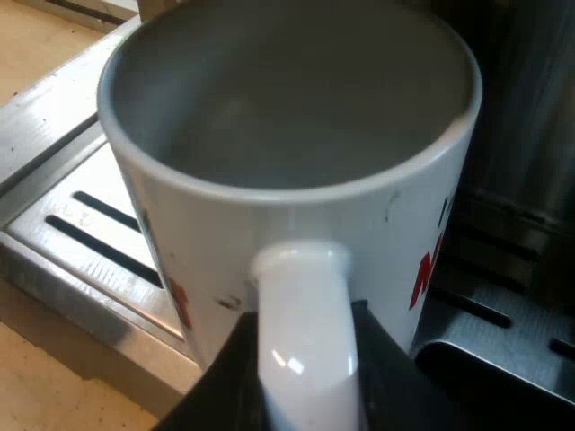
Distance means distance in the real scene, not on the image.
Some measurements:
The spot at pixel column 274, row 217 and the spot at pixel column 310, row 222 are 0.3 inches apart.
The depth gap between the spot at pixel column 388, row 365 and the farther spot at pixel column 57, row 145 is 7.5 inches.
Measured from the camera, the spot at pixel column 274, row 217 is 4.0 inches away.
Of the pair the spot at pixel column 310, row 222 and the spot at pixel column 549, row 58, the one farther out is the spot at pixel column 549, row 58.
Comparing the spot at pixel column 285, row 233 and the spot at pixel column 39, row 376, the smaller distance from the camera belongs to the spot at pixel column 285, row 233.
